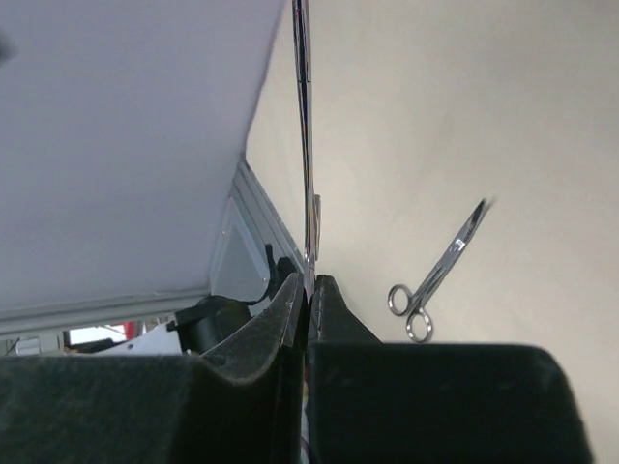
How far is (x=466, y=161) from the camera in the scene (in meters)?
0.296

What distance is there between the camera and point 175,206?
0.663m

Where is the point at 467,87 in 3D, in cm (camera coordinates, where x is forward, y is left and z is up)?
(29.2, -11.3, 10.3)

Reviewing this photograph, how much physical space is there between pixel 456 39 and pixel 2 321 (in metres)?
0.731

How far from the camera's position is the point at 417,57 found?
0.333 metres

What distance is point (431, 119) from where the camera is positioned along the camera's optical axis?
0.322 metres

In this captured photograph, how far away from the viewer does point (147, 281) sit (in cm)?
74.6

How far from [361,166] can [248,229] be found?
0.275 m

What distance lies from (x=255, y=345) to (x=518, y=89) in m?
0.255

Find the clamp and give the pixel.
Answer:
(303, 145)

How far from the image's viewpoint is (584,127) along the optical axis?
226 millimetres

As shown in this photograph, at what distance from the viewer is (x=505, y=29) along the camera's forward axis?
266mm

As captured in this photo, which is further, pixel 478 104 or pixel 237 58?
pixel 237 58

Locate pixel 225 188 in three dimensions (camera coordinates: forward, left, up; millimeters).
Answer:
(681, 134, 71)

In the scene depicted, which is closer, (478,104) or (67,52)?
(478,104)

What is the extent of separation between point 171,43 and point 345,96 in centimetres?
23.3

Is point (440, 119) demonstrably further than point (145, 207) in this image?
No

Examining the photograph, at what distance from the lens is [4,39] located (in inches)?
17.06
